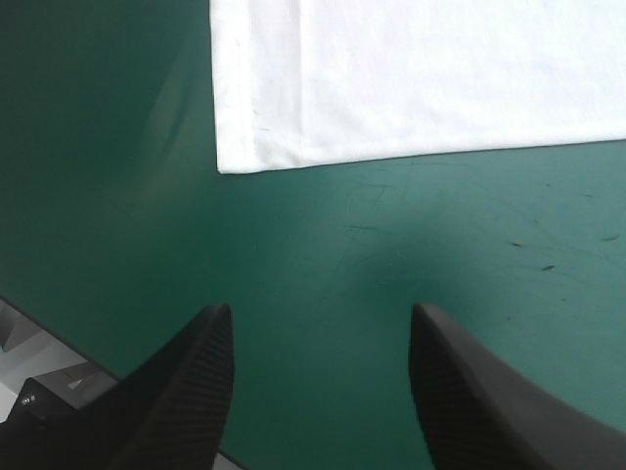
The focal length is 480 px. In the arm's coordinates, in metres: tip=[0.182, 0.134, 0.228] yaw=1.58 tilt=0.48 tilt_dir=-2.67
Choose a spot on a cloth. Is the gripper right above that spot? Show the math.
Cloth: pixel (323, 82)
Where the gripper would land: (374, 288)
Error right in the picture ≈ -0.029 m
Error up in the picture ≈ 0.116 m
Picture right, in the arm's axes = (cos(yaw), sin(yaw)) = (cos(1.58), sin(1.58)) = (-0.009, 1.000)
Picture up, in the arm's axes = (-sin(yaw), cos(yaw)) = (-1.000, -0.009)
Move = error right * picture right + error up * picture up = -0.029 * (-0.009, 1.000) + 0.116 * (-1.000, -0.009) = (-0.116, -0.030) m
Target = tip + move = (0.182, 0.134) + (-0.116, -0.030) = (0.066, 0.104) m
Distance to move = sqrt((-0.116)^2 + (-0.030)^2) = 0.120 m
Lined up (within 0.02 m)? 0.120 >= 0.02, so no
